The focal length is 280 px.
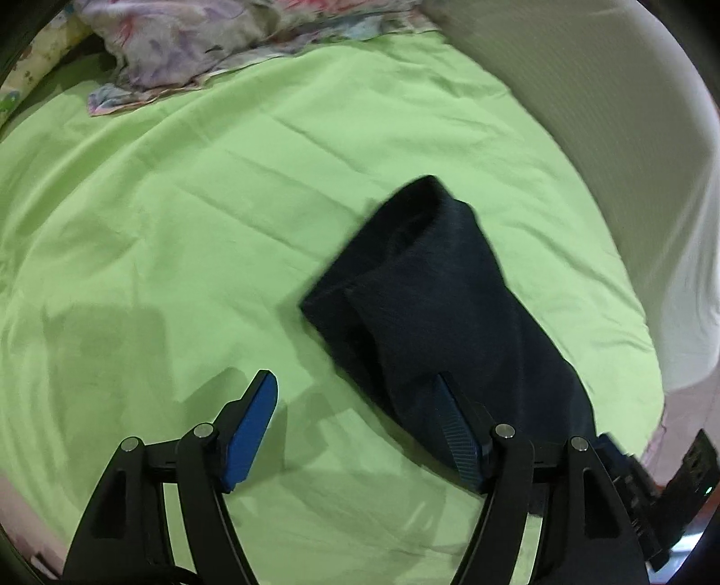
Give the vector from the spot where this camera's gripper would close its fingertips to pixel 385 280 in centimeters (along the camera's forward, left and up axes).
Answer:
(0.5, -1.5, 4.5)

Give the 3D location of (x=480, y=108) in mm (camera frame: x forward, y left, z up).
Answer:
(269, -163, 250)

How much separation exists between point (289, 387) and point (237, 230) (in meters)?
0.105

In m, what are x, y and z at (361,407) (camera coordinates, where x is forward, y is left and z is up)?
(0.168, -0.004, -0.067)

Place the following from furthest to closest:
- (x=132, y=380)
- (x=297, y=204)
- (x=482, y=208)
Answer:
1. (x=482, y=208)
2. (x=297, y=204)
3. (x=132, y=380)

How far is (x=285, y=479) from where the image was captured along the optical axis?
14.2 centimetres

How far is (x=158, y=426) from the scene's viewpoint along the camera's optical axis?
4.75 inches

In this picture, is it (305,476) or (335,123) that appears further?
(335,123)

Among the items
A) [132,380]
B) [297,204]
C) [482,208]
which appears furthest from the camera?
[482,208]

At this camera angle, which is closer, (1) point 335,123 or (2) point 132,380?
(2) point 132,380

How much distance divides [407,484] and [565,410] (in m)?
0.182

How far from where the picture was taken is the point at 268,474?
0.457ft

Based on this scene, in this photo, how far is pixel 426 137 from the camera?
0.765ft

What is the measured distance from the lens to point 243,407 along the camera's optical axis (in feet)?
0.282

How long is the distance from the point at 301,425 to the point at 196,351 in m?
0.077

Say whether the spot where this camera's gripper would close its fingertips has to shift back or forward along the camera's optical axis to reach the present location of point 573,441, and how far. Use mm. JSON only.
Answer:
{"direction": "back", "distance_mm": 70}

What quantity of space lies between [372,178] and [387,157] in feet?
0.098

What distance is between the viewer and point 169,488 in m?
0.112

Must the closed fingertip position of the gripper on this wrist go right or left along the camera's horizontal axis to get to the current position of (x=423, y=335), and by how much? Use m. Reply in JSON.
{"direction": "right", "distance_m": 0.035}

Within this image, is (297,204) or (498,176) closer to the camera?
(297,204)

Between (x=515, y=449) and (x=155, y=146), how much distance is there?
25.3 cm

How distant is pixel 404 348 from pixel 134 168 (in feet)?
0.706

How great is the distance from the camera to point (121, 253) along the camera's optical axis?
0.137 m

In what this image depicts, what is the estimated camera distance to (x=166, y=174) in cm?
15.1

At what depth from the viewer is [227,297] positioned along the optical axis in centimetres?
15.9

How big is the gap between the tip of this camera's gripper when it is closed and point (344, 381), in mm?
41

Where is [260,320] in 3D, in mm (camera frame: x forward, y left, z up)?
(163, 57, -11)
